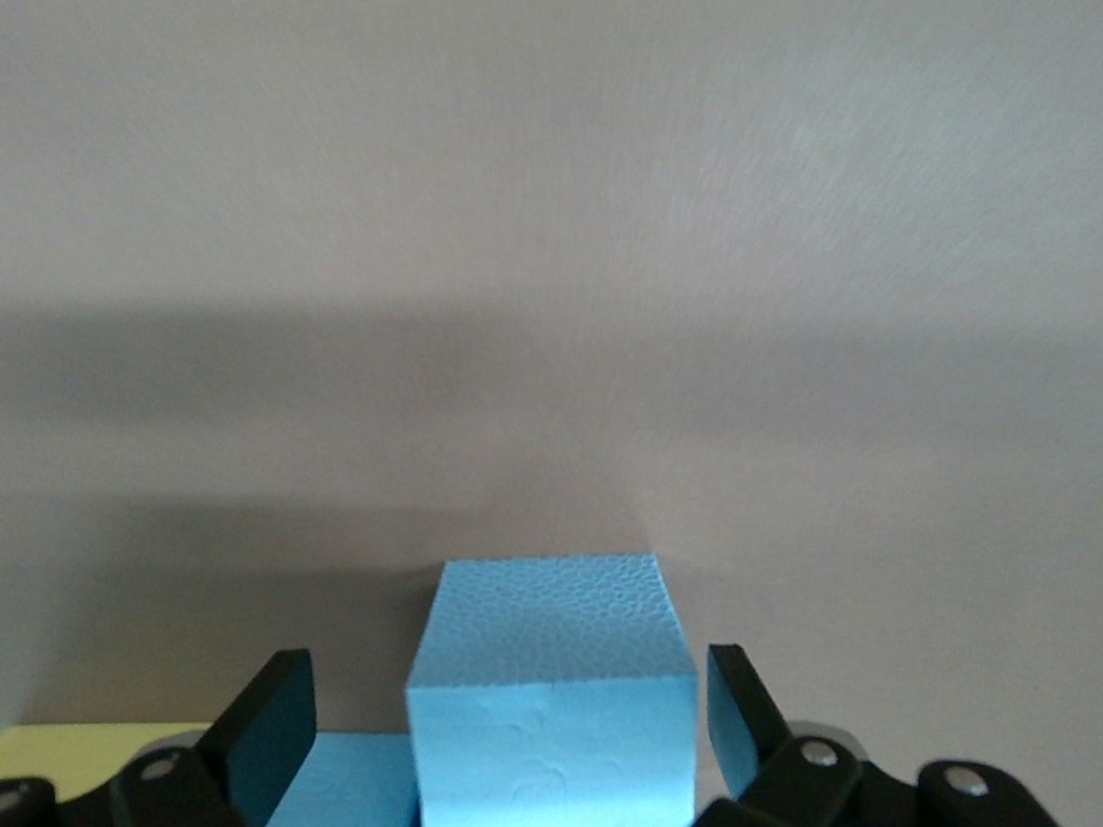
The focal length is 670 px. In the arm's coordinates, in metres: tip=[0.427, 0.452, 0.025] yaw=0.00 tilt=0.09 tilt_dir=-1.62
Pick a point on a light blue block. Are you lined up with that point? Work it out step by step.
Light blue block: at (552, 698)
Going straight down, the gripper lands at: (511, 658)
Error right in the picture ~ 0.010 m
Error up in the picture ~ 0.012 m, after correcting for the viewing angle (in raw pixels, the point is below the landing spot)
Picture right, in the arm's axes = (cos(yaw), sin(yaw)) = (cos(0.00), sin(0.00)) = (1.000, 0.000)
Picture up, in the arm's axes = (-sin(yaw), cos(yaw)) = (0.000, 1.000)
Move = error right * picture right + error up * picture up = 0.010 * (1.000, 0.000) + 0.012 * (0.000, 1.000) = (0.010, 0.012) m
Goal = tip + move = (0.427, 0.452) + (0.010, 0.012) = (0.437, 0.464) m
Distance to move = sqrt(0.010**2 + 0.012**2) = 0.016 m
Lined up (within 0.02 m)? 0.016 < 0.02, so yes
